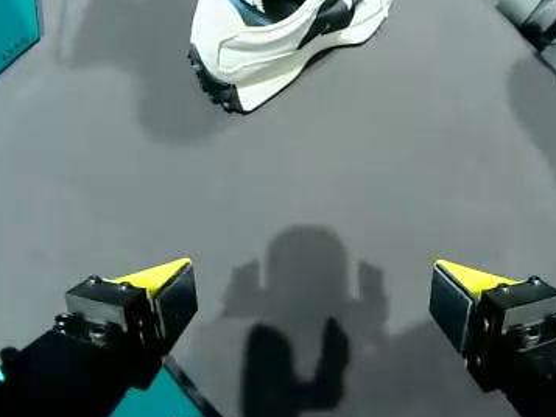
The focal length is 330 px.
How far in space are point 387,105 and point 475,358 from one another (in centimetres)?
29.5

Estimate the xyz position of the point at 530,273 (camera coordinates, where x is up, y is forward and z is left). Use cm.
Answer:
(-8.4, 27.4, -26.2)

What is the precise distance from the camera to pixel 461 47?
335 millimetres

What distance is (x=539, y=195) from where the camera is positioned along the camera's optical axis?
291 millimetres

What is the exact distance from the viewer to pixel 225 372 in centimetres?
26.5

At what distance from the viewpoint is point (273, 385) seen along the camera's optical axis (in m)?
0.262

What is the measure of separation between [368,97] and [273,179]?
0.133m

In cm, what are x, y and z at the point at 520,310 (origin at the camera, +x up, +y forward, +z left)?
(-2.7, 5.9, -5.4)

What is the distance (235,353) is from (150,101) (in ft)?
0.856

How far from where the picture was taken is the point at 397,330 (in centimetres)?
27.0

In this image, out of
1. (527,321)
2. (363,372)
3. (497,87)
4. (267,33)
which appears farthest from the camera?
(497,87)

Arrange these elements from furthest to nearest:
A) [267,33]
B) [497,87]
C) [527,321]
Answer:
[497,87]
[267,33]
[527,321]

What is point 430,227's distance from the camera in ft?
0.949

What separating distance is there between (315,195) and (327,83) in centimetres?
12.2

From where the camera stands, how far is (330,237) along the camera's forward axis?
0.952 ft

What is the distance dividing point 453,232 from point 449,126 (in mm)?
116

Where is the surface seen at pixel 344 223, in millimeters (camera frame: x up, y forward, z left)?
(-14, 292, -59)

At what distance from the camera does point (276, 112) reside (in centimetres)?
31.7

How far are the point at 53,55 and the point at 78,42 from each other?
4.4 cm

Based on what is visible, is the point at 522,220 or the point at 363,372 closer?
the point at 363,372

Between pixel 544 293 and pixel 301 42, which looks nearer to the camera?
pixel 544 293

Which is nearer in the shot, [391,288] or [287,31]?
[287,31]

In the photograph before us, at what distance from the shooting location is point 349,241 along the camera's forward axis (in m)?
0.289
